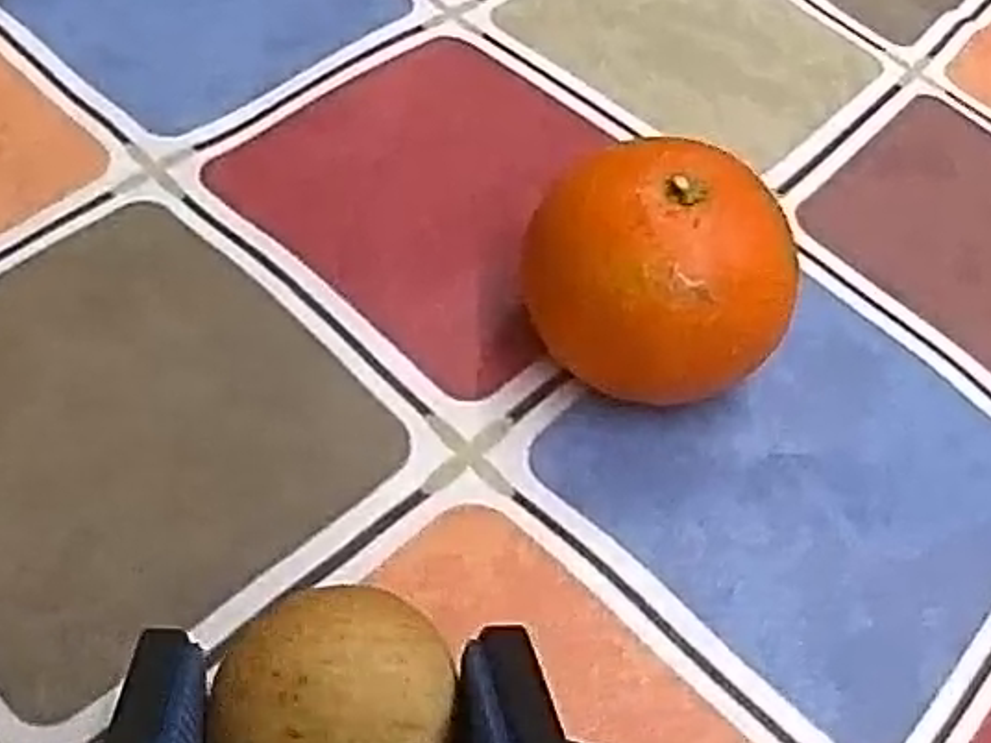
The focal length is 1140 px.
From this vantage point, how far off is the tan round fruit seen at 339,684?

0.111 m

The orange seen at 659,259 — how wide is it in reality?

0.040 m

What's the 3D distance the orange seen at 659,259 to the tan round fruit seen at 339,684?

0.074 m

